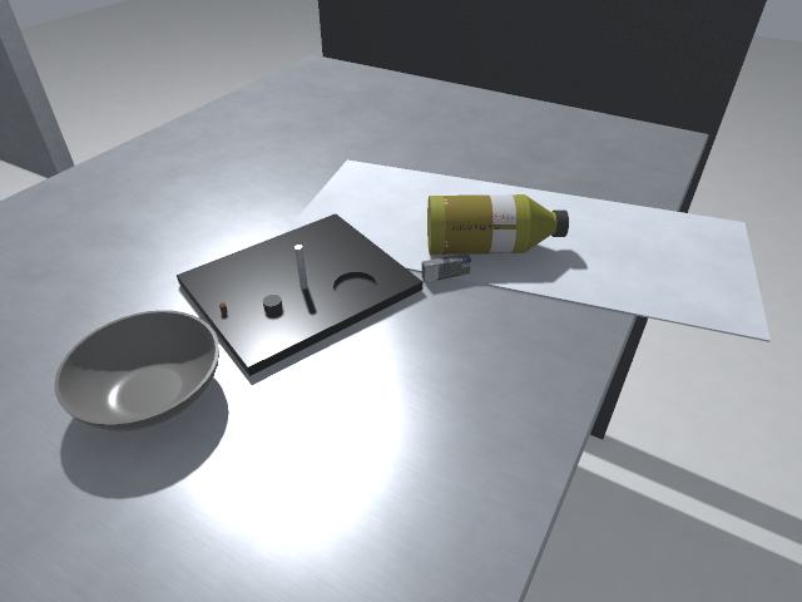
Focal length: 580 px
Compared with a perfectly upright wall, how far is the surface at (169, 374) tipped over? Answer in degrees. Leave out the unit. 90
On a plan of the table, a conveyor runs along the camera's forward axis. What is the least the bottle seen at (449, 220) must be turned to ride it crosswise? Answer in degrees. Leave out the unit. 1
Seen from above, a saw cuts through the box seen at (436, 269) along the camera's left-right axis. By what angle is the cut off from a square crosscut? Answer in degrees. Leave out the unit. 73
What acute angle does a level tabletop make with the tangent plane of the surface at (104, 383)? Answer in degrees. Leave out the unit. 35
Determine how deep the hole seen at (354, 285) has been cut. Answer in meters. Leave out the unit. 0.006
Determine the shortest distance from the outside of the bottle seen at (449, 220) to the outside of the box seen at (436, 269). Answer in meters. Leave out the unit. 0.007
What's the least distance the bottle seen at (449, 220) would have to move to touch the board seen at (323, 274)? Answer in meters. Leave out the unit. 0.035
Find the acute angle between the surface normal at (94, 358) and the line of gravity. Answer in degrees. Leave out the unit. 58
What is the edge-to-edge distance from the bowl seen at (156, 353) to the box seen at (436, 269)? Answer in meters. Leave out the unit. 0.224
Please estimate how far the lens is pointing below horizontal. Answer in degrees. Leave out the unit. 40
